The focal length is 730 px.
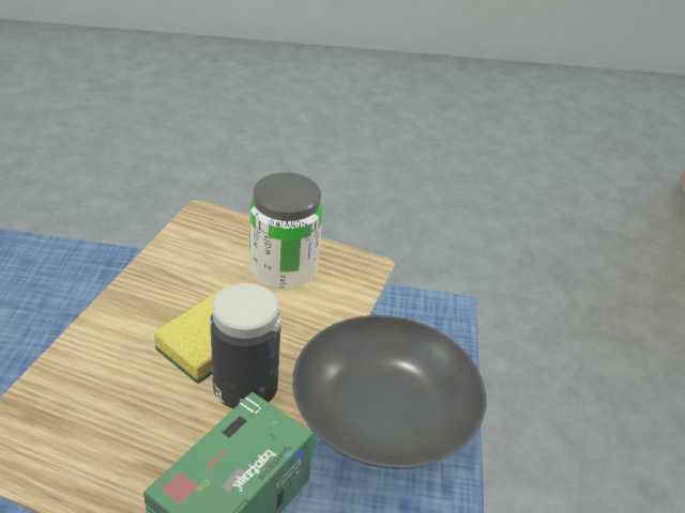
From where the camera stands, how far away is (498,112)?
2701 millimetres

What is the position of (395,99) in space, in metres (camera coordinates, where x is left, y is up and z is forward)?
(-0.196, 0.579, 2.708)

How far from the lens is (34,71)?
8.661ft

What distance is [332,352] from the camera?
0.731 m

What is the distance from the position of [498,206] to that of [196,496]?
182.7cm

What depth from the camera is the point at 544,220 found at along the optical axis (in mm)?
2207

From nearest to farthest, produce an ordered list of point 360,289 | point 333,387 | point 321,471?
point 321,471 → point 333,387 → point 360,289

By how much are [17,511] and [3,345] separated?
0.192 m

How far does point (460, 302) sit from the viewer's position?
2.740 ft

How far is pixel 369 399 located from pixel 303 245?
181 millimetres

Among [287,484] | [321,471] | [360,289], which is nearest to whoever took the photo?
[287,484]

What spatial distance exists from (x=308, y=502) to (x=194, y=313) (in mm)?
230

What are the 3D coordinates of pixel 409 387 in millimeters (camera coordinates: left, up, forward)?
(-66, -130, 725)

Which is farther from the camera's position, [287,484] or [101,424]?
[101,424]

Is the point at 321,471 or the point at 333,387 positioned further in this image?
the point at 333,387

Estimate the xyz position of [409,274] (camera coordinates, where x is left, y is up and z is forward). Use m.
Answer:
(-0.179, -0.047, 1.966)

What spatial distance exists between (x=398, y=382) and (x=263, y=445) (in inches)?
7.54

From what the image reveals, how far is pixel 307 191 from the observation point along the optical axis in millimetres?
779

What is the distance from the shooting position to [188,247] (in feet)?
2.837

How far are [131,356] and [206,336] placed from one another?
7.8cm

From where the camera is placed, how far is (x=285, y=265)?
794 millimetres

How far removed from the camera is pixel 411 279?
6.398 ft
